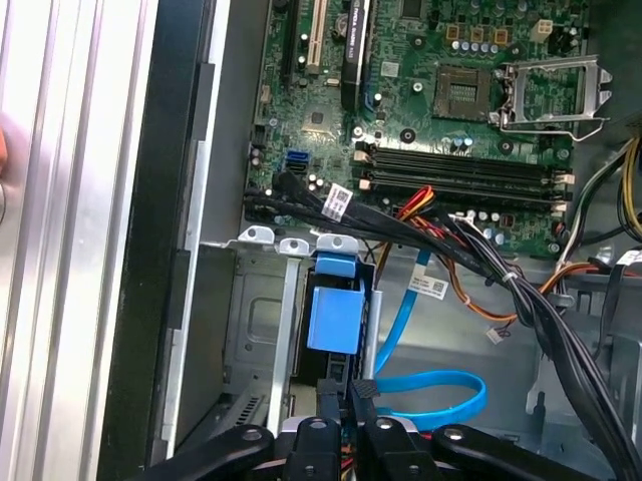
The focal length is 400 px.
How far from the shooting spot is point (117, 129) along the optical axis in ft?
1.105

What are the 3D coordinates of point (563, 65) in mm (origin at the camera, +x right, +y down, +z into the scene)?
(177, -130, 285)

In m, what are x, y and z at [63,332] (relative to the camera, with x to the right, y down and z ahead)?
(-0.217, 0.074, 0.335)

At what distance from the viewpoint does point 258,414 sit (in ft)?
0.900

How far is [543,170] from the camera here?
11.50 inches

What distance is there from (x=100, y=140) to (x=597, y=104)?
1.263 feet

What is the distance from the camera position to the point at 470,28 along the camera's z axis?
307 mm

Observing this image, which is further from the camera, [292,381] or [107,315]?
[107,315]

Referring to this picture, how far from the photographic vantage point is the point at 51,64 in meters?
0.340

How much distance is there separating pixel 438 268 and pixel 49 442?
35.6 centimetres

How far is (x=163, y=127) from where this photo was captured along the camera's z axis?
0.504 feet

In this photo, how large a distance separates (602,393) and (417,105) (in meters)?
0.223

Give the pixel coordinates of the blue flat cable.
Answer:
(449, 379)

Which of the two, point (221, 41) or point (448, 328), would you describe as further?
point (448, 328)

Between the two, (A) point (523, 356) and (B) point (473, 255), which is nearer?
(B) point (473, 255)

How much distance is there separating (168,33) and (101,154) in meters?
0.222

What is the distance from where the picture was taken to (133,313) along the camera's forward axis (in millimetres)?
152

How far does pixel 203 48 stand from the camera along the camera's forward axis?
6.23 inches
